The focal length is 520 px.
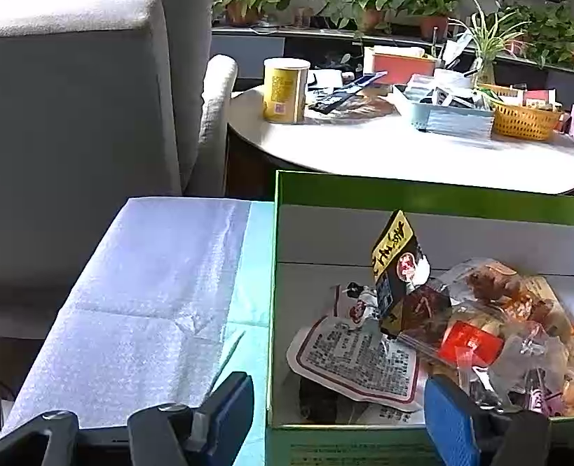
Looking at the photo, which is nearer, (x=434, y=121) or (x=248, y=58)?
(x=434, y=121)

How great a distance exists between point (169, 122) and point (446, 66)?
36.99 inches

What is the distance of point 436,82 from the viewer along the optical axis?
100.1 cm

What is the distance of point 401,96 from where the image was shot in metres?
1.017

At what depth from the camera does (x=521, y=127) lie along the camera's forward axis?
39.92 inches

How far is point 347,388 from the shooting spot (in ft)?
0.767

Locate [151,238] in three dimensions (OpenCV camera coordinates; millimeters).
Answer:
(-101, 3, 383)

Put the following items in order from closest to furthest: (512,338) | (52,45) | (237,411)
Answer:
(237,411) < (512,338) < (52,45)

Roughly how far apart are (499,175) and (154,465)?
841 millimetres

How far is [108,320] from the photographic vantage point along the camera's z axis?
0.298 m

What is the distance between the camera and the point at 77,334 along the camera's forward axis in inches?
11.16

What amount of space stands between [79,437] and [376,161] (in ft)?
2.544

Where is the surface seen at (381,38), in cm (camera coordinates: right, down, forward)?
(42.0, -90.4, 228.1)

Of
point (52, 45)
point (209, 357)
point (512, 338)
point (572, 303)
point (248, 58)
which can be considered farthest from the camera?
point (248, 58)

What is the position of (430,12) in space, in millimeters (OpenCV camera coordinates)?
(670, -1073, 2314)

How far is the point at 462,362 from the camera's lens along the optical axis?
0.230 metres

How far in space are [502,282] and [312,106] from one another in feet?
2.589

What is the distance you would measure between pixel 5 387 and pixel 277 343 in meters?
0.833

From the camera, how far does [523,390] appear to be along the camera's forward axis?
8.37 inches

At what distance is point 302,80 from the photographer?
956 millimetres

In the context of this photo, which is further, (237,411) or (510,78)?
(510,78)

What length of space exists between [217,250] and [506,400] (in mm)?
228

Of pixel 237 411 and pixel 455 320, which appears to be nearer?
pixel 237 411
